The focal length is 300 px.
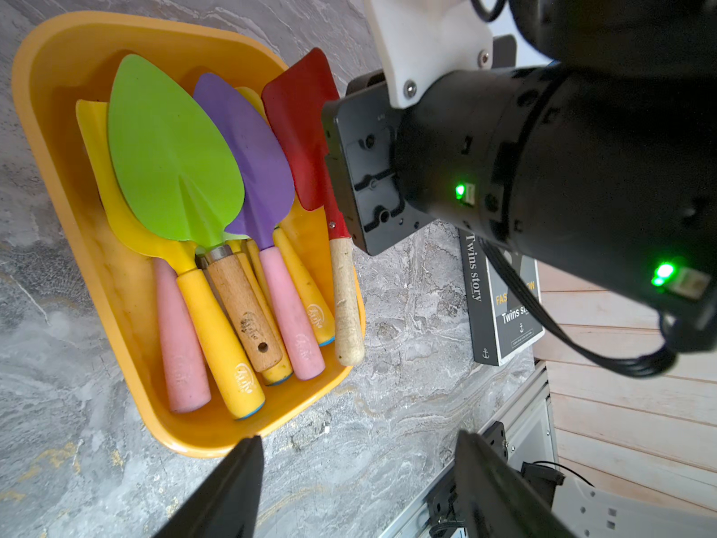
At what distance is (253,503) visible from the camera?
0.276ft

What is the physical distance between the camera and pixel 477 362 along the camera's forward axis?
474mm

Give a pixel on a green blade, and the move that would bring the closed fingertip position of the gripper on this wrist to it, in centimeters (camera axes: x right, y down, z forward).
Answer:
(170, 154), offset (-10.9, -11.5, 8.2)

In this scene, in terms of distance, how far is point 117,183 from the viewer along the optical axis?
16.6 cm

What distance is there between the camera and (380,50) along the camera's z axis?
108 millimetres

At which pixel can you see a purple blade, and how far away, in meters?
[249, 154], 0.204 meters

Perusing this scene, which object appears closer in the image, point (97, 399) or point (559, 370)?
point (97, 399)

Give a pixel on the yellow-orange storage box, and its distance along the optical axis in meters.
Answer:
(82,258), 0.148 meters

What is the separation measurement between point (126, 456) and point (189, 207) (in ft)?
0.543

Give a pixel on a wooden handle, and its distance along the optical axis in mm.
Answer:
(346, 298), 202 mm

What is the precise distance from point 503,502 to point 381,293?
0.292 m

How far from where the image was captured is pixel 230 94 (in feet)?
0.619

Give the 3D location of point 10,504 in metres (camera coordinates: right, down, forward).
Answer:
(-0.200, 0.127, 0.170)

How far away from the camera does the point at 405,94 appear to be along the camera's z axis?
0.114 meters

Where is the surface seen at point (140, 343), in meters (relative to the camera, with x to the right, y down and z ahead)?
(-0.145, 0.046, 0.199)

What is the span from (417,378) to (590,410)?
1.514 ft

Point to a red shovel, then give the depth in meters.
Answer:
(298, 117), 0.197 meters

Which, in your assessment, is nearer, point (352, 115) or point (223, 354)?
point (352, 115)

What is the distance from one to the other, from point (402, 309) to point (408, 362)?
6.3cm

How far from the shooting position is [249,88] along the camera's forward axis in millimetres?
213

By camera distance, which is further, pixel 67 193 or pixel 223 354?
pixel 223 354

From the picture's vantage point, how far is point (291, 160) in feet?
0.701
